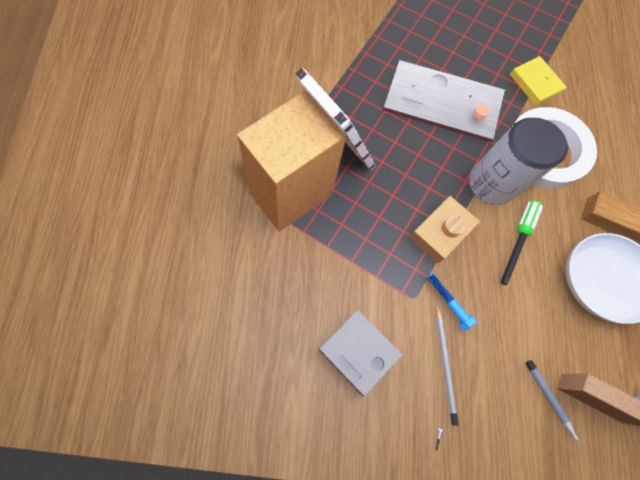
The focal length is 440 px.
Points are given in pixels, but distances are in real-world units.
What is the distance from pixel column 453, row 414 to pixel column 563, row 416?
0.125 meters
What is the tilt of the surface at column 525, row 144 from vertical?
90 deg
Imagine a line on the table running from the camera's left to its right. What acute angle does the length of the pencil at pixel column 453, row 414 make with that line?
86 deg
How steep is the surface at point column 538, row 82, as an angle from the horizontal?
1 deg
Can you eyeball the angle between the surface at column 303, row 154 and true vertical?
90 deg
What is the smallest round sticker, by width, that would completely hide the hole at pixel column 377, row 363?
0.016 meters
